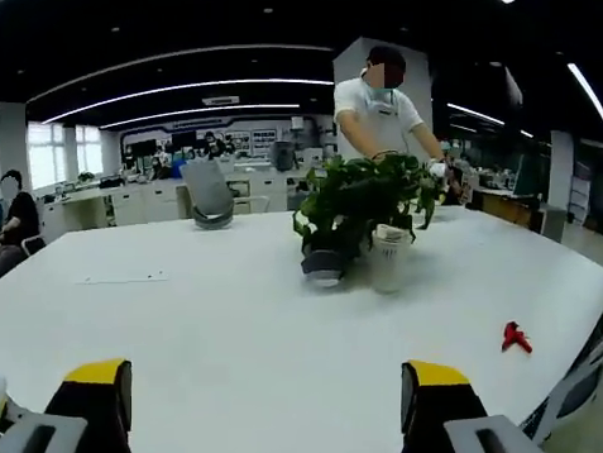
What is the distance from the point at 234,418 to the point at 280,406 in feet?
0.19

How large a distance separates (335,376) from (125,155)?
5702 mm

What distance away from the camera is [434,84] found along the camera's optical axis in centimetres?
241.8

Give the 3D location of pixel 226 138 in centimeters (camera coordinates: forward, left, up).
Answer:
(466.4, 135.1, 166.3)

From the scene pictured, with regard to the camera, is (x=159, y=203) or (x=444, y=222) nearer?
(x=444, y=222)

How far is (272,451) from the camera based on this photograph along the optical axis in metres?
0.21

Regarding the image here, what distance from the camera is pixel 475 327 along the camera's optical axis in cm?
39.9

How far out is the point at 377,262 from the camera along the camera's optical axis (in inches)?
20.77

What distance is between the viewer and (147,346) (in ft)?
1.15

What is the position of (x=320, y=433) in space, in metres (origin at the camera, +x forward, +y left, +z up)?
(0.232, -0.029, -0.228)

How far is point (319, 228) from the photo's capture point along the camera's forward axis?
64.2 cm

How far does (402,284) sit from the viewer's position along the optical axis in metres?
0.57

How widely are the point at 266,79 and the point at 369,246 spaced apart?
400.1cm

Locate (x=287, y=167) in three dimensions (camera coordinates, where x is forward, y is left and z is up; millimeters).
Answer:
(3062, 153, 686)

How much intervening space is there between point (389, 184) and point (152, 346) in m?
0.56

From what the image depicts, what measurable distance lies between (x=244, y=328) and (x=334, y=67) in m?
3.25

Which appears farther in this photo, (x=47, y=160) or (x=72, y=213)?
(x=47, y=160)

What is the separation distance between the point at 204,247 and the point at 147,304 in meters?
0.34

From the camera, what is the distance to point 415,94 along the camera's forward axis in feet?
7.70

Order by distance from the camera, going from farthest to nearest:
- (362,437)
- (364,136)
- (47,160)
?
1. (47,160)
2. (364,136)
3. (362,437)

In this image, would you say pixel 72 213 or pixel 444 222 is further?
pixel 72 213

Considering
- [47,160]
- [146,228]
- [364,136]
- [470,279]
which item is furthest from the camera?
[47,160]

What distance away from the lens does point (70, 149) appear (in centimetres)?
373.0
